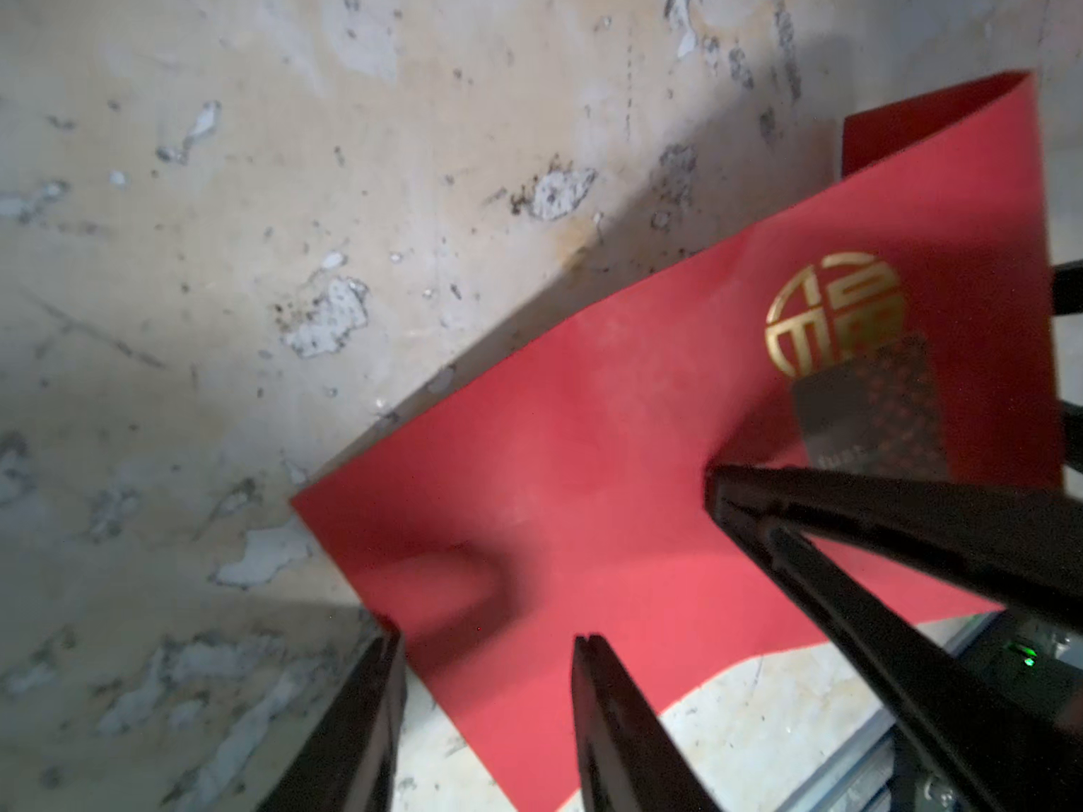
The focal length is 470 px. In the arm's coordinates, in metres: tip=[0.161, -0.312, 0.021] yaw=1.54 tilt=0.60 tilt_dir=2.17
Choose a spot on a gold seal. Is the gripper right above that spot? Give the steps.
Gold seal: at (833, 312)
Going straight down, the gripper lands at: (481, 637)
Error right in the picture ≈ 0.077 m
Error up in the picture ≈ 0.063 m
Picture right, in the arm's axes = (cos(yaw), sin(yaw)) = (cos(1.54), sin(1.54)) = (0.031, 1.000)
Picture up, in the arm's axes = (-sin(yaw), cos(yaw)) = (-1.000, 0.031)
Move = error right × picture right + error up × picture up = 0.077 × (0.031, 1.000) + 0.063 × (-1.000, 0.031) = (-0.061, 0.079) m
Goal = tip + move = (0.161, -0.312) + (-0.061, 0.079) = (0.100, -0.233) m
Length of the move = √((-0.061)² + 0.079²) = 0.100 m
Lined up (within 0.02 m)? 0.100 ≥ 0.02, so no
